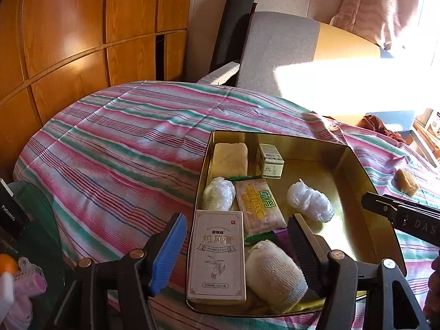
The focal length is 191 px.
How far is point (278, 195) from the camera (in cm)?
29.4
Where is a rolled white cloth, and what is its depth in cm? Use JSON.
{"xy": [275, 274], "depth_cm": 15.7}
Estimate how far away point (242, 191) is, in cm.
27.2
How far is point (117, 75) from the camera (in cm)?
70.5
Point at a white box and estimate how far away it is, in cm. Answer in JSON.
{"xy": [217, 256], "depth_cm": 16.3}
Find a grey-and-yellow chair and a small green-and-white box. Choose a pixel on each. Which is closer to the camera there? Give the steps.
Grey-and-yellow chair: at (278, 48), depth ≈ 85.3 cm
Small green-and-white box: at (270, 161), depth ≈ 28.2 cm
Compare the depths: 28.2 < 85.3
Answer: small green-and-white box
